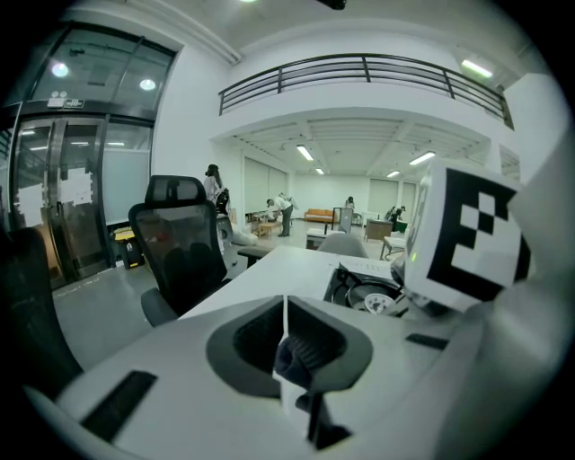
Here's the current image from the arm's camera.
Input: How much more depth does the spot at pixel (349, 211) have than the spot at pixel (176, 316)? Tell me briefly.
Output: Just about 3.84 meters.
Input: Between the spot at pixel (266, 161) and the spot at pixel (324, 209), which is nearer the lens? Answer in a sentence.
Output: That's the spot at pixel (266, 161).
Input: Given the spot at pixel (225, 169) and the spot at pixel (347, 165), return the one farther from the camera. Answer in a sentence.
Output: That's the spot at pixel (347, 165).
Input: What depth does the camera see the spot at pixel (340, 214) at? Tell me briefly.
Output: 4.24 meters.
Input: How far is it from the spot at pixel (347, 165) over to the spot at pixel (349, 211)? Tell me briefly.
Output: About 1.92 meters apart.
